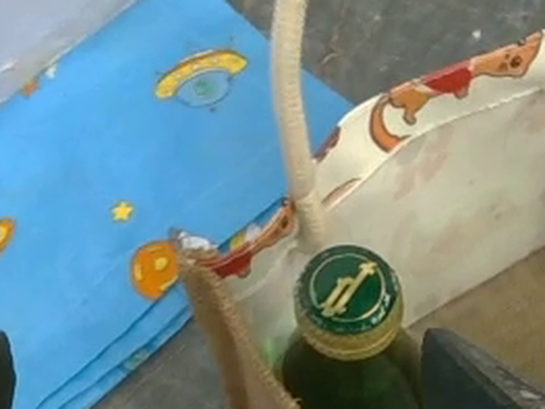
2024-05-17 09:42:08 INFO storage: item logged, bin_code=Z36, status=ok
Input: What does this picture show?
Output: A green bottle with a gold-marked cap sits in an open bag printed with cartoon animals, beside a folded blue item with a space pattern.
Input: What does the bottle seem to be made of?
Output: Green glass
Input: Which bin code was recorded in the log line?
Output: Z36
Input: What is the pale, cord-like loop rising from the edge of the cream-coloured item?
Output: It is the rope handle of a bag.
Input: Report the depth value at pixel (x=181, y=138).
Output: 45.4 cm
